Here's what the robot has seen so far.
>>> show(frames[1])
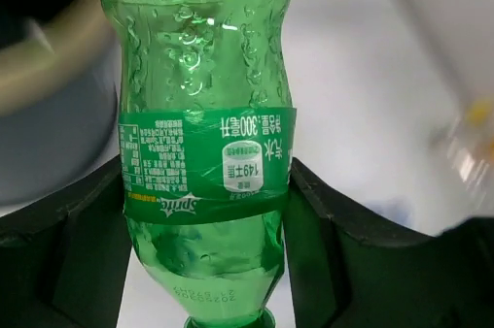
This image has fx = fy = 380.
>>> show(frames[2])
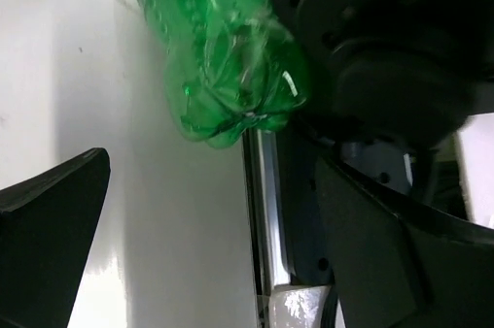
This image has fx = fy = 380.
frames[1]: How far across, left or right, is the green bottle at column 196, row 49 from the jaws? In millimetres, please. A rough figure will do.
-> Left by 2 millimeters.
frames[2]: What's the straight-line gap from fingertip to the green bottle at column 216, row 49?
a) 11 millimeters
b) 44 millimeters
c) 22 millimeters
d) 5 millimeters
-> b
